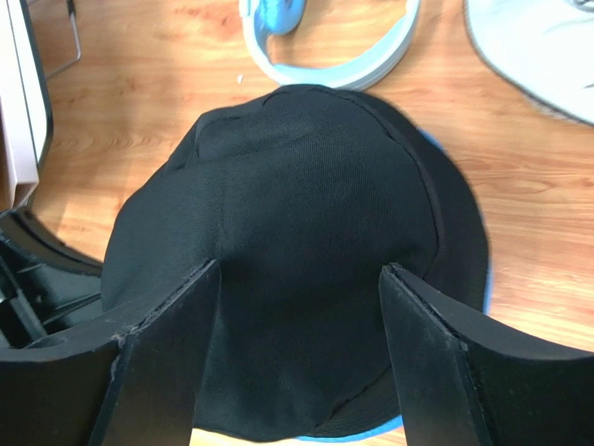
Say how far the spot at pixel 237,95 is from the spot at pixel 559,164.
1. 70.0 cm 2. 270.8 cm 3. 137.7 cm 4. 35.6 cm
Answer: 4
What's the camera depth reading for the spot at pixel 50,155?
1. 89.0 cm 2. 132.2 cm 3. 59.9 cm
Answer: 3
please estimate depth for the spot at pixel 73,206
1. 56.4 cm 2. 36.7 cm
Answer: 1
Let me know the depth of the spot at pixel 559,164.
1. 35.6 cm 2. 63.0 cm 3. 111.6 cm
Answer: 1
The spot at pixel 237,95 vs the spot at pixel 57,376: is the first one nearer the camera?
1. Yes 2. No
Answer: 2
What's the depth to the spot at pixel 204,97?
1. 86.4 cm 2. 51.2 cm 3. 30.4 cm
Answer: 2
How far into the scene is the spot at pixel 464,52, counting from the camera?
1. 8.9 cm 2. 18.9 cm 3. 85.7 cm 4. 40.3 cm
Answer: 4
